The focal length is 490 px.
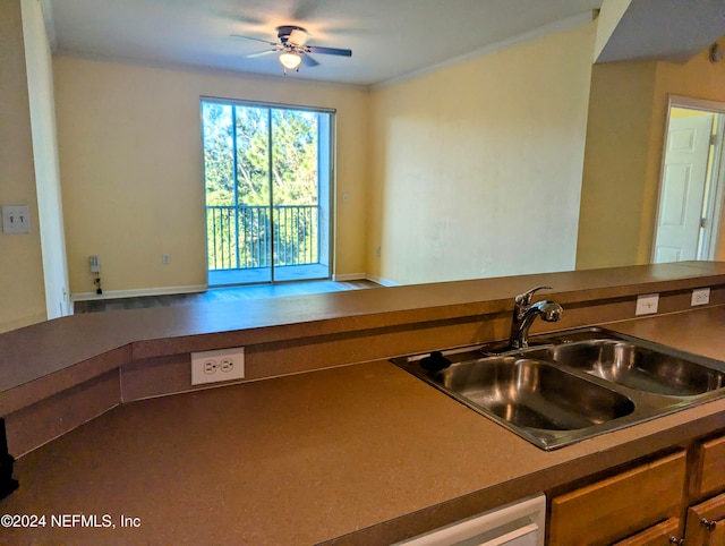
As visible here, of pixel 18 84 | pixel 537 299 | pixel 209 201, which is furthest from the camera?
pixel 209 201

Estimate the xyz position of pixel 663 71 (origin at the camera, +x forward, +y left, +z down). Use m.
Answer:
(3.78, -2.34, -1.56)

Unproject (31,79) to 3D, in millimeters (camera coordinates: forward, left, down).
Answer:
(2607, 1775, -1034)

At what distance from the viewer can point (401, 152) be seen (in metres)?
6.08

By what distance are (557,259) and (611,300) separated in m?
2.24

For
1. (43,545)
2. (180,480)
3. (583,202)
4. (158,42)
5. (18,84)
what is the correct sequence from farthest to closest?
(158,42) > (583,202) > (18,84) > (180,480) > (43,545)

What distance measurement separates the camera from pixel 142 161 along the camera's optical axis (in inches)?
217

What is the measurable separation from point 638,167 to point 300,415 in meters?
3.81

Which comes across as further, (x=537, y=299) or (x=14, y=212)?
(x=14, y=212)

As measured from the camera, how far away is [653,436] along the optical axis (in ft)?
3.45

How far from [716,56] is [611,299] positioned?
3.37 metres

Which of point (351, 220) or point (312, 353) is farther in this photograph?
point (351, 220)

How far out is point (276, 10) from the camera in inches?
146

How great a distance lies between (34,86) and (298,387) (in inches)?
108

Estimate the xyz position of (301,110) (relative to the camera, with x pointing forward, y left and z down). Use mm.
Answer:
(6355, 791, -2122)

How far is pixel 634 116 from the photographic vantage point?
3779 mm

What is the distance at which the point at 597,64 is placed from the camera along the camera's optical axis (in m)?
3.60

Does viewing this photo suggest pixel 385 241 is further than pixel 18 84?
Yes

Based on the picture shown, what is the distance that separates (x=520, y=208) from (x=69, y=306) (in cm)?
450

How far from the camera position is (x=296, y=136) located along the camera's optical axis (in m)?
6.51

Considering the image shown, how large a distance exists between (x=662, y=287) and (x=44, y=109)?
164 inches

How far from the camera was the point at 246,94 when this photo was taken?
5926 mm

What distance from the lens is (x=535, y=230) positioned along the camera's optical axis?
4.27 m
